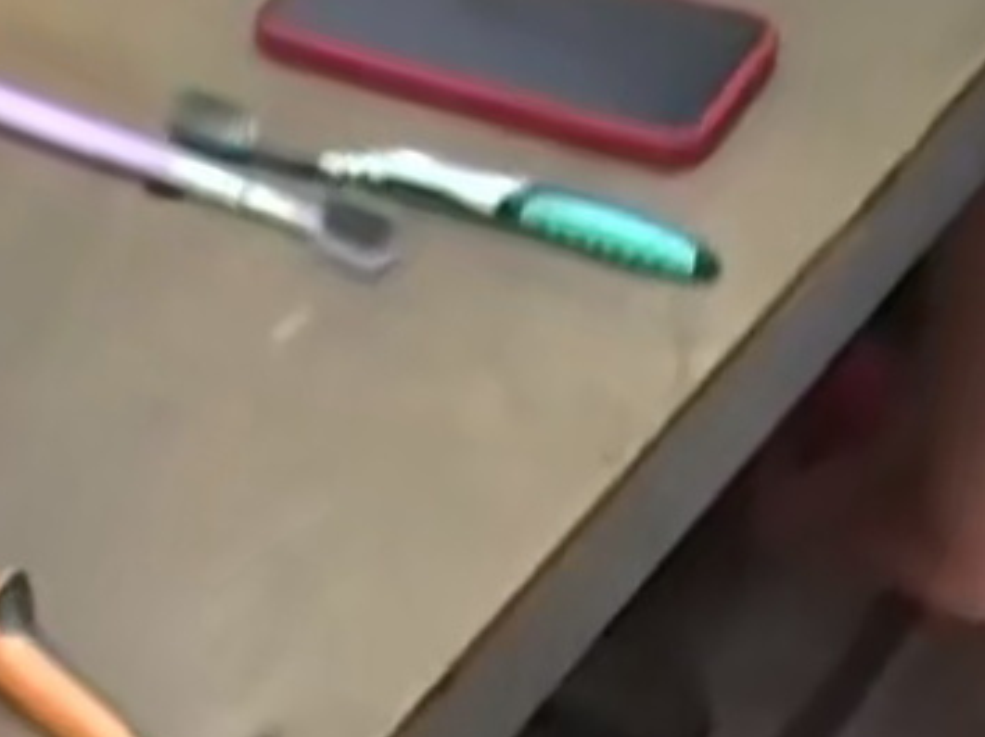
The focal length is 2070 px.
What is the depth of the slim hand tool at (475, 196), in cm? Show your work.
Edge pixels: (170, 112), (718, 261)
Physical size across the view ≈ 18.1 cm
Size in pixels = √((718 - 170)² + (261 - 112)²) = 568 px
Depth = focal length · physical size / size in pixels = 2070 · 18.1 / 568 = 66.0 cm
